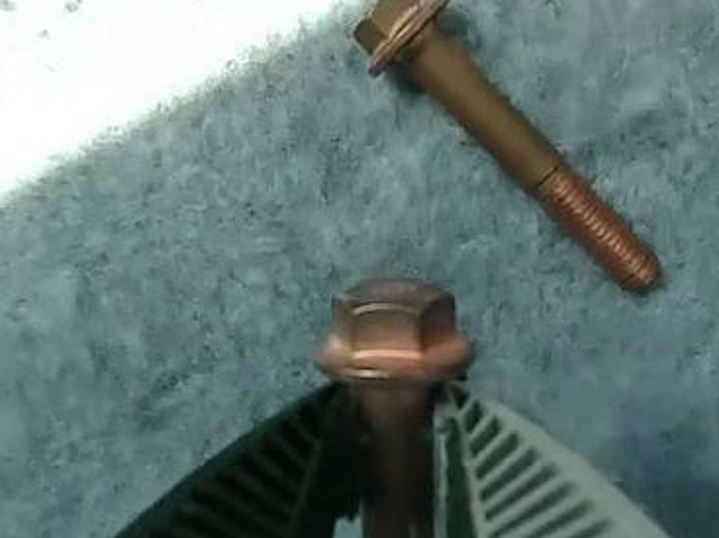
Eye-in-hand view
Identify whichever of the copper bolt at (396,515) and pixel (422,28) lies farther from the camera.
pixel (422,28)
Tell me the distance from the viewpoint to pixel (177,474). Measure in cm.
19.5
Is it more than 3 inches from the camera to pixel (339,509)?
yes
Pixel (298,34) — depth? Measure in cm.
17.5
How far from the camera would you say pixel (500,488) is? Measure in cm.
10.3
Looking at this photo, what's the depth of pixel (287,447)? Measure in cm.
11.2
